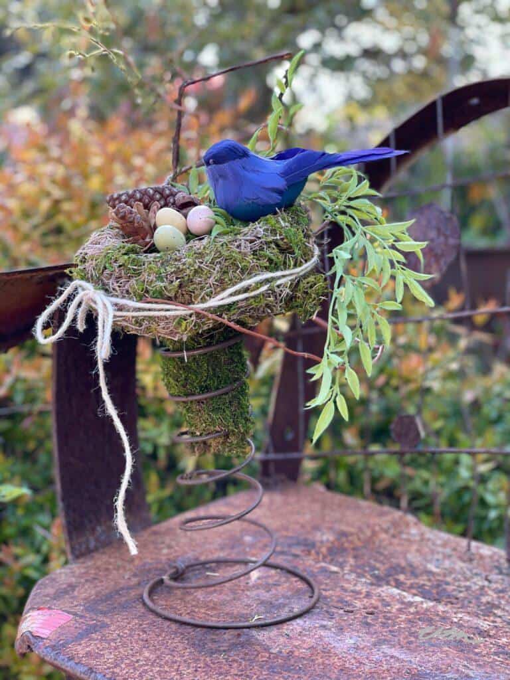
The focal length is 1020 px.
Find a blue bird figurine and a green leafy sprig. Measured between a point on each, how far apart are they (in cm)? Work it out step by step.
Blue bird figurine: at (270, 174), depth ≈ 56.4 cm
Green leafy sprig: at (360, 285), depth ≈ 57.3 cm
Difference in the image plane ≈ 7.9 cm
Depth difference = 57.3 − 56.4 = 0.9 cm
Total distance = √(difference in the image plane² + depth difference²) = √(7.9² + 0.9²) = 8.0 cm
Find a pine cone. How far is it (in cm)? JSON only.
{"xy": [153, 196], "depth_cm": 58.9}
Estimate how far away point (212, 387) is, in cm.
60.4
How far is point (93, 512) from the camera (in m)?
0.71
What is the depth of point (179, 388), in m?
0.61
